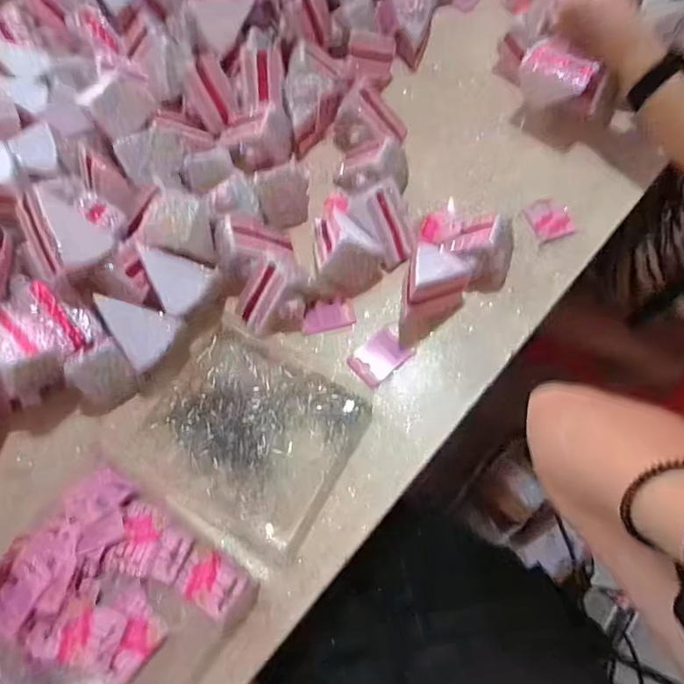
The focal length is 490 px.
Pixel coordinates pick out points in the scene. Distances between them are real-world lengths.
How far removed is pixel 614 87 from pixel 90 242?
2.004 feet

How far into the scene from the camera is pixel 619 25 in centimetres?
54.3

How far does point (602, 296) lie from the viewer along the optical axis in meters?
0.795

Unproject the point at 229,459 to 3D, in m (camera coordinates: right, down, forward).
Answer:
(-0.110, 0.118, 0.485)

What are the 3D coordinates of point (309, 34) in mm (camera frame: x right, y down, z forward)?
(-41, -410, 665)

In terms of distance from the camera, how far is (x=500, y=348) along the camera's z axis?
527mm

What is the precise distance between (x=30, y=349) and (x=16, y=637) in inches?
9.70

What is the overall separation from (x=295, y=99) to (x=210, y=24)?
190mm

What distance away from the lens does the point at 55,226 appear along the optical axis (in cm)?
48.1

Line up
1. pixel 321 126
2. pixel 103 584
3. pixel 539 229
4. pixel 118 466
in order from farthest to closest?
pixel 321 126 → pixel 539 229 → pixel 118 466 → pixel 103 584

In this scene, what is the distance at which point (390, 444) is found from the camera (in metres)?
0.497

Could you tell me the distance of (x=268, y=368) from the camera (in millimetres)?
525

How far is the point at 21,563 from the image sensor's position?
1.425 feet

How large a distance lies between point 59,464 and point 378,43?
637 millimetres

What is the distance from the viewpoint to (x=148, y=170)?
1.825 feet

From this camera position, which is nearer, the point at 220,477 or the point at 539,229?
the point at 220,477

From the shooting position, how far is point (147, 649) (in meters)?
0.421

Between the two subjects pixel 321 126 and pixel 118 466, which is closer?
pixel 118 466

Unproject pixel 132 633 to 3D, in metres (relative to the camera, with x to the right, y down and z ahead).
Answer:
(-0.180, 0.254, 0.425)

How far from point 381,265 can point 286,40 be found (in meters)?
0.350

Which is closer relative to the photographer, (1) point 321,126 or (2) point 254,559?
(2) point 254,559

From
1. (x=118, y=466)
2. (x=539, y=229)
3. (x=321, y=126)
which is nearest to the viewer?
(x=118, y=466)

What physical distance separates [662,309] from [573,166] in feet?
1.051
